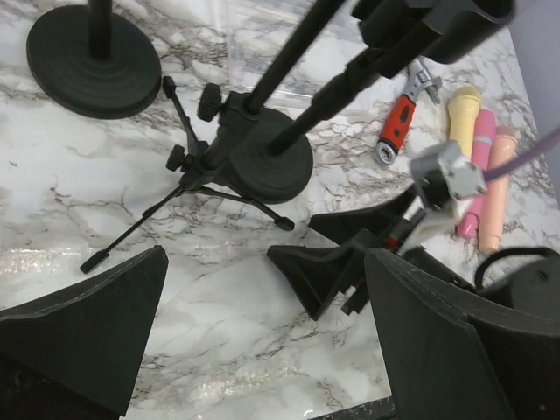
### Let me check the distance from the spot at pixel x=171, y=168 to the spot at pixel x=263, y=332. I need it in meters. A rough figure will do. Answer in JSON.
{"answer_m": 0.18}

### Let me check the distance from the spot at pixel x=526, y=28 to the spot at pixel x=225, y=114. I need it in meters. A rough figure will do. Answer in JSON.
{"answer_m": 0.93}

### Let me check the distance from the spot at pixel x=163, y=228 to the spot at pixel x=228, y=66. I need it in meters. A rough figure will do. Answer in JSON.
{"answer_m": 0.20}

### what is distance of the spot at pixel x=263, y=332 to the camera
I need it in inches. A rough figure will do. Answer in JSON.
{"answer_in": 13}

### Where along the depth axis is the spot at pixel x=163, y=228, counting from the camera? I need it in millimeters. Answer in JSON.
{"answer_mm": 312}

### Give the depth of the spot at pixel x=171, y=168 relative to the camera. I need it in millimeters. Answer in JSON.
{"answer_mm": 278}

